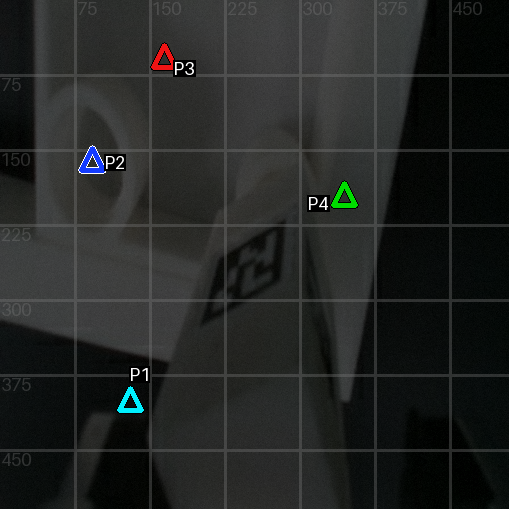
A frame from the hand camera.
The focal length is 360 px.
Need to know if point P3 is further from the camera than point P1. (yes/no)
no

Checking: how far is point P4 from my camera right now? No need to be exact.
0.13 m

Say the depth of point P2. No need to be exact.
0.15 m

